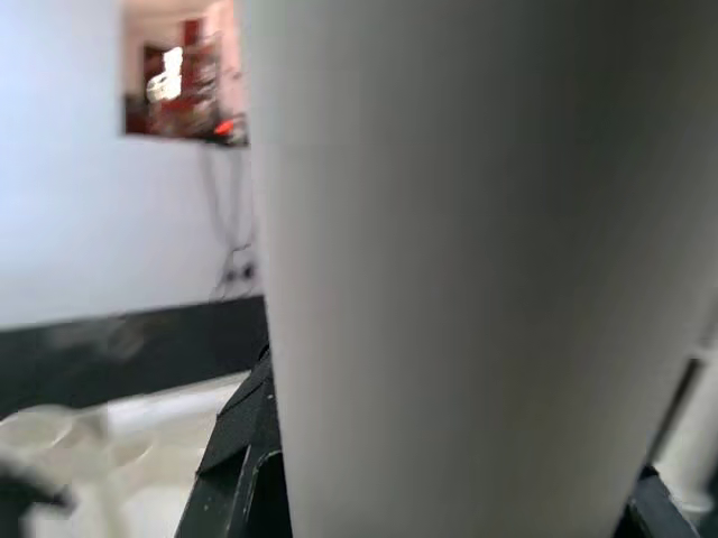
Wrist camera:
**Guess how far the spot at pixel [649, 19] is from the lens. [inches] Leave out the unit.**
1.6

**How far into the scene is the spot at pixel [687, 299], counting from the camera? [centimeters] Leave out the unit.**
4.9

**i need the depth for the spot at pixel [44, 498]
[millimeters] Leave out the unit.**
302

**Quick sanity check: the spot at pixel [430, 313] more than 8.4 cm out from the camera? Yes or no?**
No

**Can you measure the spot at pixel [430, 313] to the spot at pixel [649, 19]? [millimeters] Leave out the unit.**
34

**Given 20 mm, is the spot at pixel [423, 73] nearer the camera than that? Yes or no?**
No

